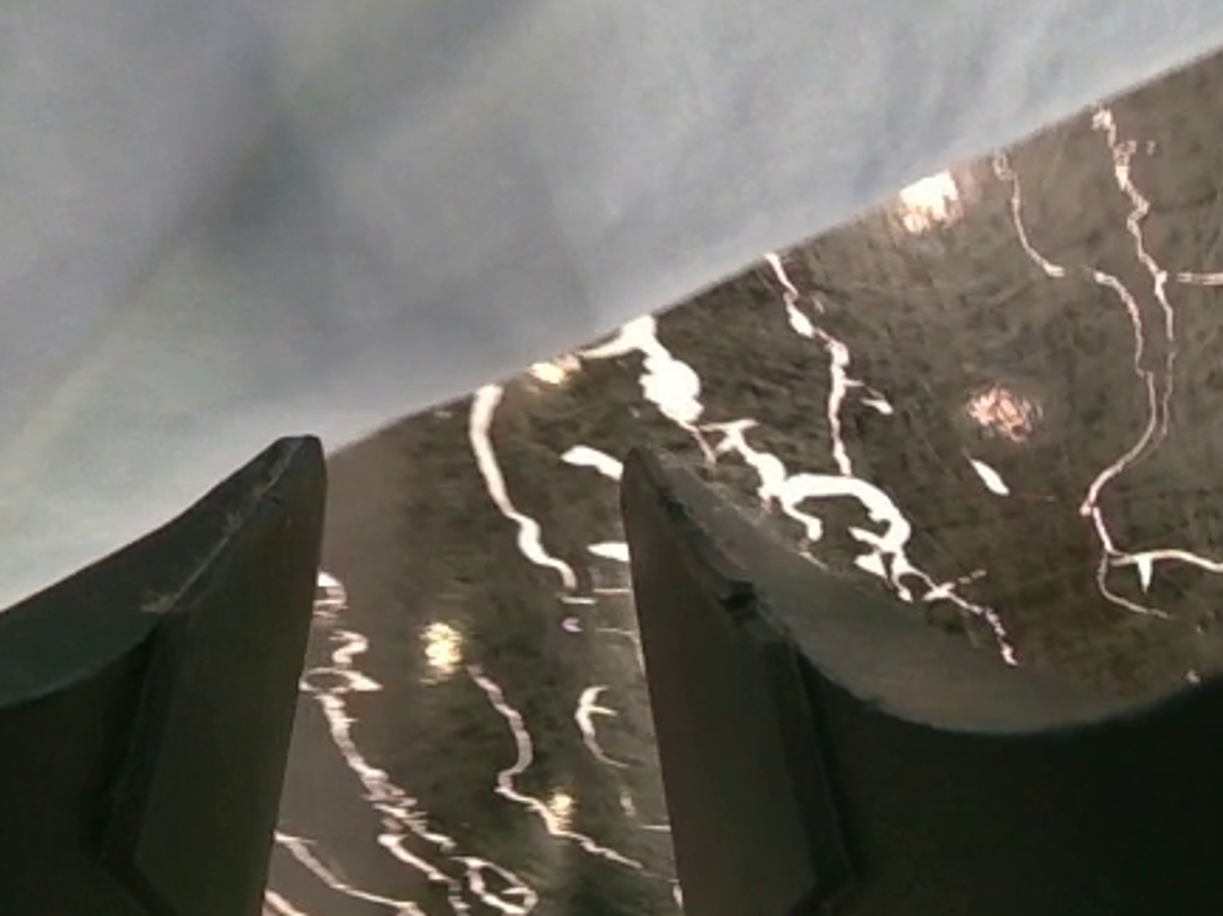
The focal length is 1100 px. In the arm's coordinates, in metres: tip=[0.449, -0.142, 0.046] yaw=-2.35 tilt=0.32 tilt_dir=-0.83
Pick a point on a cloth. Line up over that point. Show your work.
Cloth: pixel (139, 60)
Going straight down, the gripper lands at: (471, 346)
Offset right in the picture ~ -0.045 m
Offset up in the picture ~ 0.047 m
Picture right, in the arm's axes = (cos(yaw), sin(yaw)) = (cos(-2.35), sin(-2.35)) = (-0.703, -0.711)
Picture up, in the arm's axes = (-sin(yaw), cos(yaw)) = (0.711, -0.703)
Move = offset right * picture right + offset up * picture up = -0.045 * (-0.703, -0.711) + 0.047 * (0.711, -0.703) = (0.065, -0.001) m
New position = tip + move = (0.449, -0.142) + (0.065, -0.001) = (0.514, -0.143) m
Length of the move = sqrt(0.065**2 + (-0.001)**2) = 0.065 m
Lined up to begin with (within 0.02 m)? 0.065 >= 0.02, so no
